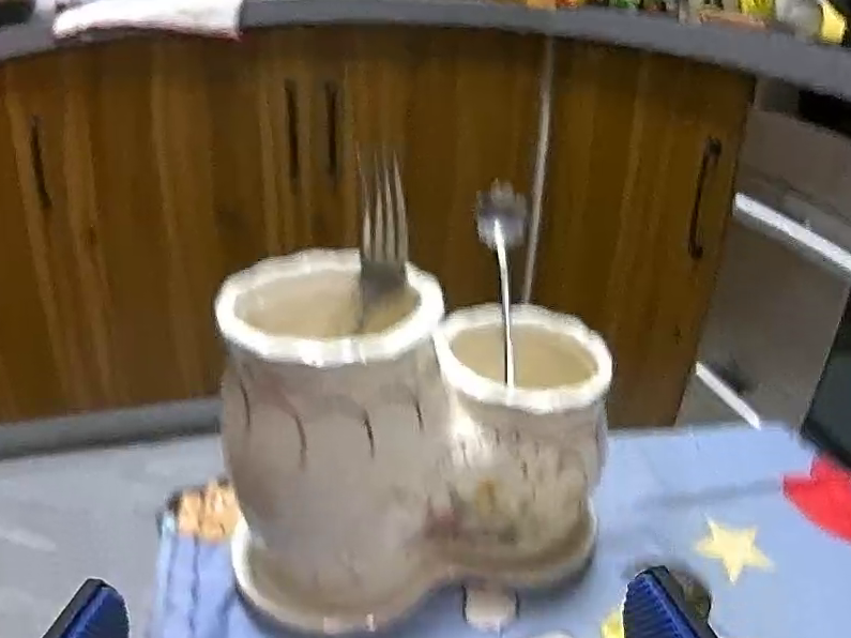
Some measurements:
Estimate depth: the metal fork. Measure in centimetres. Return JSON.
=> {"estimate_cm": 26.3}
Ignore everything else; how wide is the cream two-cup ceramic holder? Measure in centimetres. Return JSON.
=> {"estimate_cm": 15.8}
How far apart, point to point, are the cream two-cup ceramic holder seen at [386, 461] and the metal fork seen at [380, 248]? Measure in centimetres. Return JSON.
=> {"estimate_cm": 8.8}
Tell me the distance between the camera and the cream two-cup ceramic holder. Measure in centimetres. Return JSON.
=> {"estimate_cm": 23.6}
